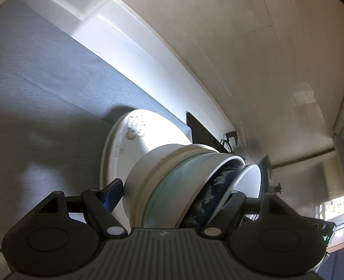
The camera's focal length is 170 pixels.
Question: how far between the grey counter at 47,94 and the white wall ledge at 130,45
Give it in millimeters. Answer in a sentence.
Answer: In the real scene, the grey counter at 47,94 and the white wall ledge at 130,45 are separated by 206 mm, point to point.

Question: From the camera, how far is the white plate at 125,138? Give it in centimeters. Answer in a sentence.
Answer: From where the picture was taken, the white plate at 125,138 is about 20.4 cm away.

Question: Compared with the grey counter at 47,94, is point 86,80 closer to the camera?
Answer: No.

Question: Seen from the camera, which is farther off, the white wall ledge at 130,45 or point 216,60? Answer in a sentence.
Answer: In terms of distance to the camera, between the white wall ledge at 130,45 and point 216,60 the larger belongs to point 216,60.

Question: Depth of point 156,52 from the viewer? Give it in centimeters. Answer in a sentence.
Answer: From where the picture was taken, point 156,52 is about 35.3 cm away.

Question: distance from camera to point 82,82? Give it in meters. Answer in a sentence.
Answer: Point 82,82 has a depth from the camera of 0.177 m.

